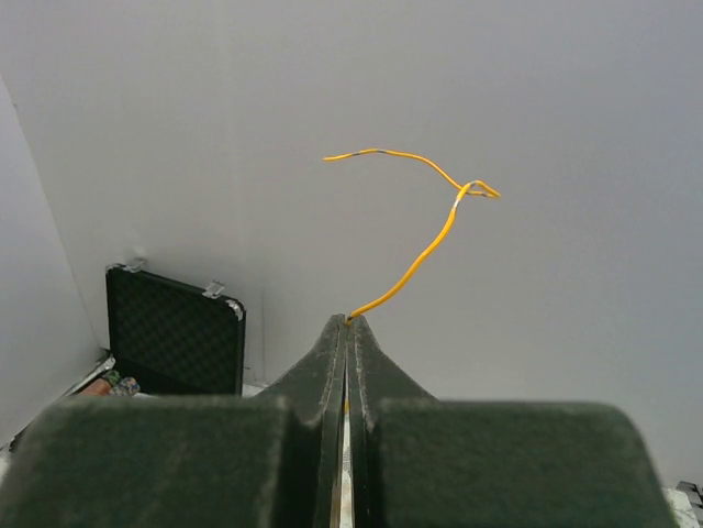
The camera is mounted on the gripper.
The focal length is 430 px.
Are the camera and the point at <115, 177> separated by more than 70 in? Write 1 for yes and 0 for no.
0
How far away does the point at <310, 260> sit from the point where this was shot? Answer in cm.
About 71.2 cm.
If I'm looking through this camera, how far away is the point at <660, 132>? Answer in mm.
About 495 mm.
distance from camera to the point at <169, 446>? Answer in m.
About 0.032 m.
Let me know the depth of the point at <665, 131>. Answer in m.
About 0.493 m.
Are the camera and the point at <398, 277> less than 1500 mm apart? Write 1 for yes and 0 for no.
1
